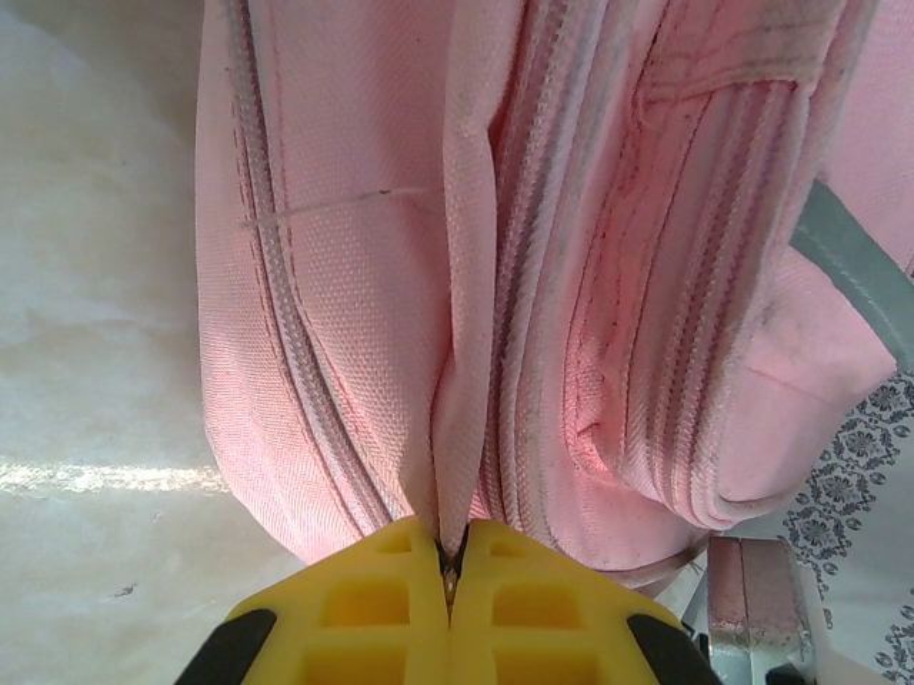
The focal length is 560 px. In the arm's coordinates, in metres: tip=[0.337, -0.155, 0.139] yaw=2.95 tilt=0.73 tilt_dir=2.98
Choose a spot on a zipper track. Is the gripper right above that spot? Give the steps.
Zipper track: at (337, 453)
Where the gripper would land: (383, 495)
Gap right in the image ≈ -0.006 m
Gap up in the image ≈ 0.009 m
Image right, in the arm's axes = (cos(yaw), sin(yaw)) = (cos(2.95), sin(2.95)) = (-0.982, 0.190)
Image up, in the arm's axes = (-sin(yaw), cos(yaw)) = (-0.190, -0.982)
Move = gap right × image right + gap up × image up = -0.006 × (-0.982, 0.190) + 0.009 × (-0.190, -0.982) = (0.004, -0.010) m
New position = tip + move = (0.337, -0.155) + (0.004, -0.010) = (0.341, -0.165) m
Distance to move = √(0.004² + (-0.010)²) = 0.011 m
Lined up (within 0.02 m)? 0.011 < 0.02, so yes
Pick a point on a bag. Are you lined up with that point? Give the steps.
Bag: at (509, 291)
Where the gripper would land: (383, 495)
Gap right in the image ≈ 0.018 m
Gap up in the image ≈ 0.040 m
Image right, in the arm's axes = (cos(yaw), sin(yaw)) = (cos(2.95), sin(2.95)) = (-0.982, 0.190)
Image up, in the arm's axes = (-sin(yaw), cos(yaw)) = (-0.190, -0.982)
Move = gap right × image right + gap up × image up = 0.018 × (-0.982, 0.190) + 0.040 × (-0.190, -0.982) = (-0.025, -0.036) m
New position = tip + move = (0.337, -0.155) + (-0.025, -0.036) = (0.312, -0.191) m
Distance to move = √((-0.025)² + (-0.036)²) = 0.044 m
Lined up (within 0.02 m)? 0.044 ≥ 0.02, so no
